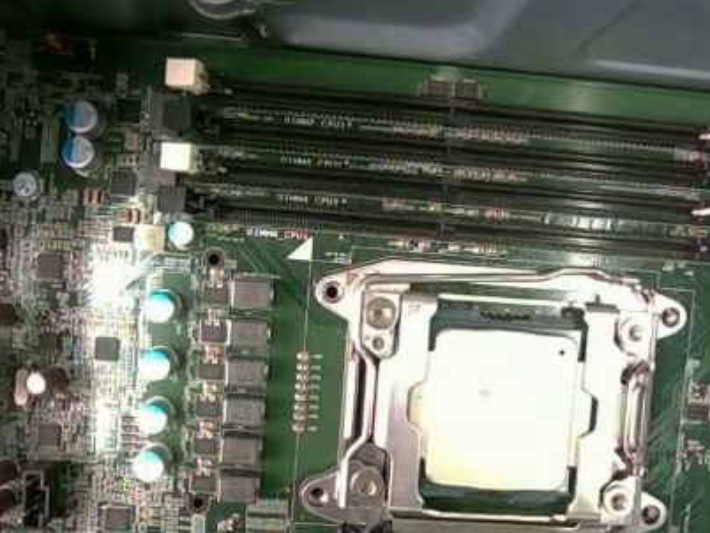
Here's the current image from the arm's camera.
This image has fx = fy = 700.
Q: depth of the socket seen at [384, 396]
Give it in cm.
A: 18.6
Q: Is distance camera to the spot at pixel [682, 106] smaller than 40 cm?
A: yep
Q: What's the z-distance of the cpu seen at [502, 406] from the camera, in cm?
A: 18.7
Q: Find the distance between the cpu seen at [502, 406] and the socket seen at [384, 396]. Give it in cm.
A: 3.2
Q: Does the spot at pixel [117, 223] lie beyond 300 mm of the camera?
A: nope
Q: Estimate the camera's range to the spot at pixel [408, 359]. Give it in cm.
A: 18.6
